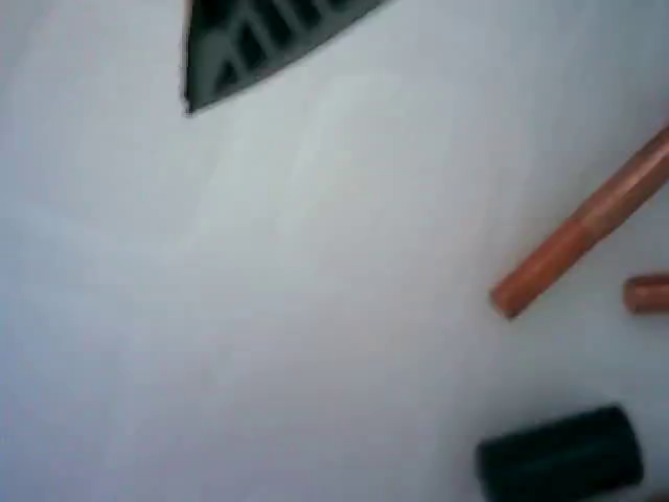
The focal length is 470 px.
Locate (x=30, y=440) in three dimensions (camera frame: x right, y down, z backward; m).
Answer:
(-0.148, 0.098, -0.237)

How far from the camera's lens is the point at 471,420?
0.845ft

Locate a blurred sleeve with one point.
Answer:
[559,455]

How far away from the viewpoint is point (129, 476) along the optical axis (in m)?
0.24

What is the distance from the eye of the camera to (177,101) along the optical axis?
26.4 centimetres

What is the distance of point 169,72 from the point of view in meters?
0.27

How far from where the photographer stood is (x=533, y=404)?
0.26 m

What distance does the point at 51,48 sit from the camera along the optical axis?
0.26 m

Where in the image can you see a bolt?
(585, 224)

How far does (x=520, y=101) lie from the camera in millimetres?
284

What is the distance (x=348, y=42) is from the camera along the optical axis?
0.910 feet
